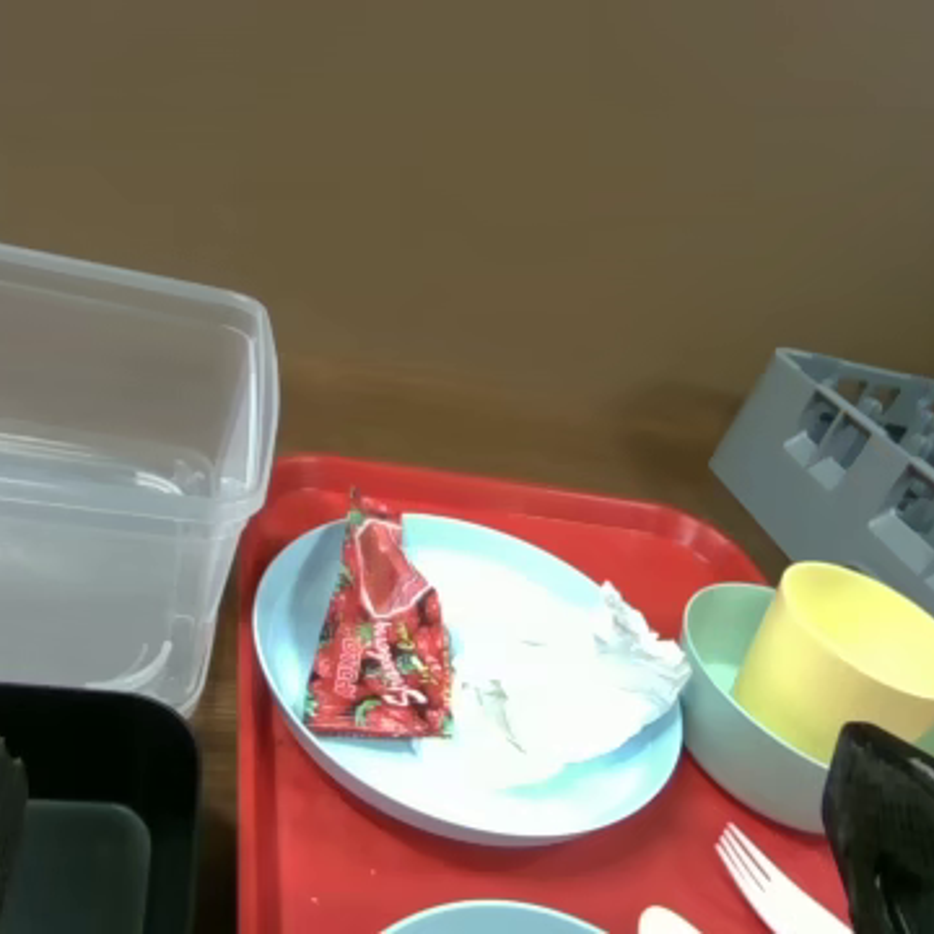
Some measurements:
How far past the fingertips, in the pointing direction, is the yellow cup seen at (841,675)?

17.0 cm.

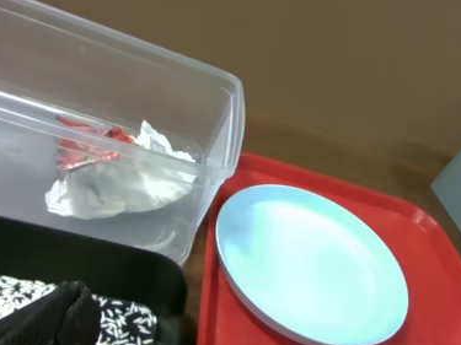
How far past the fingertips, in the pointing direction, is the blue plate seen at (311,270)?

21.2 cm.

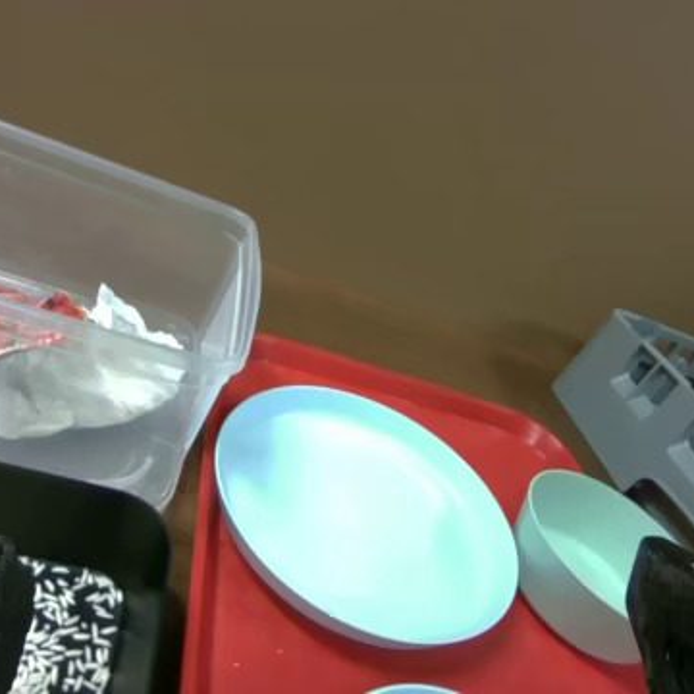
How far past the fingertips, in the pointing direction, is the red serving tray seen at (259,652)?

11.2 cm.

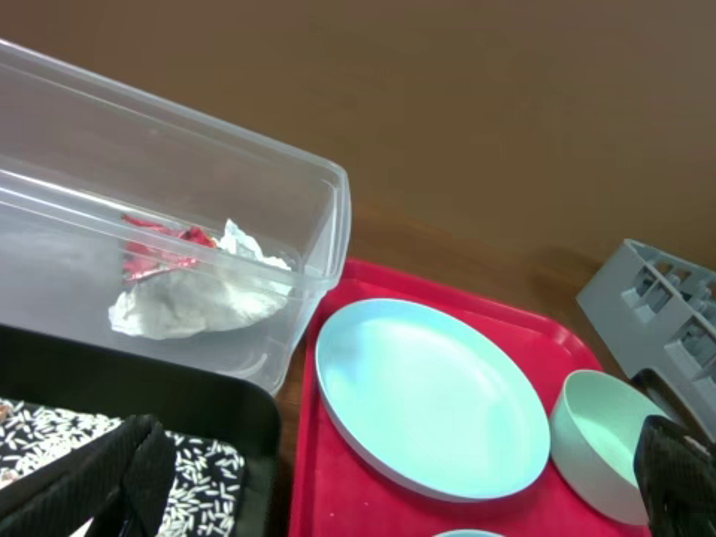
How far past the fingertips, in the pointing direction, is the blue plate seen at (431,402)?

21.1 cm.

